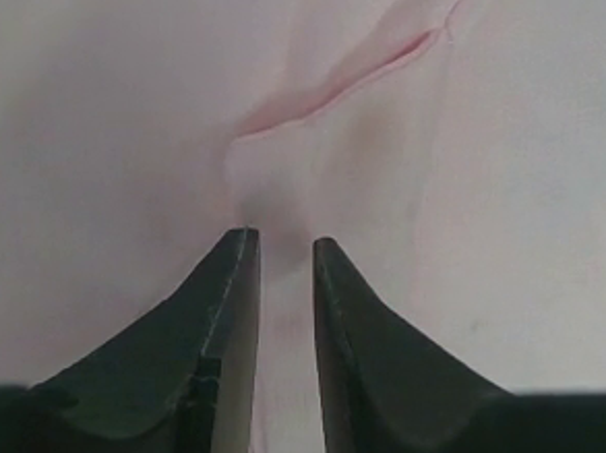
Operator: Along the viewing direction, how far away is the surface at column 280, row 118?
Robot: Depth: 16.6 centimeters.
Operator: Along the viewing direction, how far away is the surface at column 586, row 100?
Robot: Depth: 17.4 centimeters.
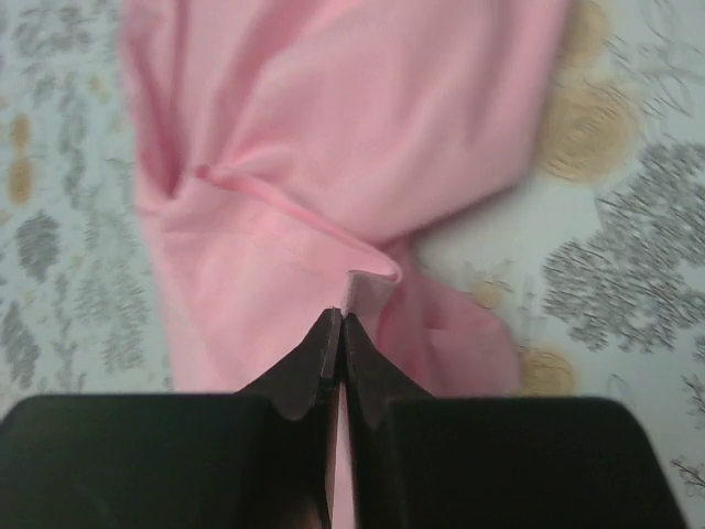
Operator: Along the viewing direction, how far away is the surface at column 271, row 123?
Robot: Depth: 20.4 centimeters.
Operator: Along the viewing direction, how far away is the surface at column 598, row 63?
Robot: Depth: 16.9 centimeters.
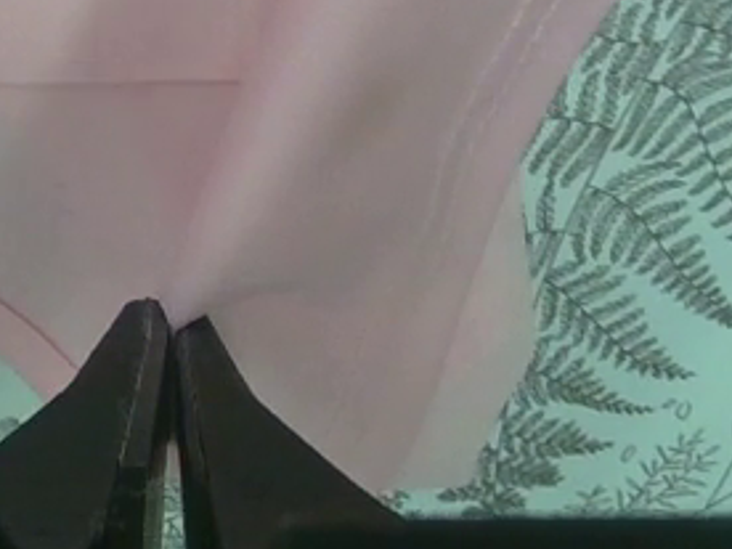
Operator: Along the viewing direction, how far away is the surface at column 14, row 507?
Robot: Depth: 7.5 centimeters.
Operator: Along the viewing direction, how far away is the surface at column 497, row 136?
Robot: Depth: 20.7 centimeters.
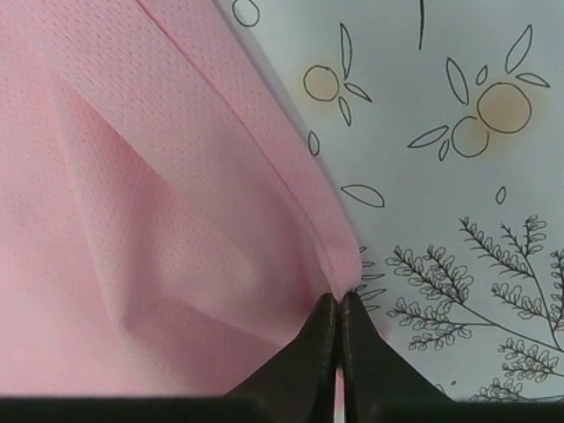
Operator: Along the viewing direction, how far away is the surface at column 42, row 246?
Robot: Depth: 15.5 centimeters.
Operator: Along the viewing direction, how far away is the surface at column 111, row 260?
Robot: Depth: 14.9 centimeters.
